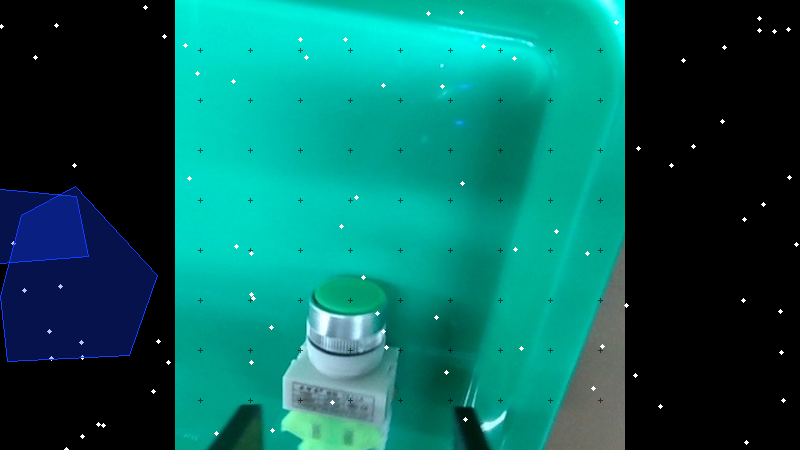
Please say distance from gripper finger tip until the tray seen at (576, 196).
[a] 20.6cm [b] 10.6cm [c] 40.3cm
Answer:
b
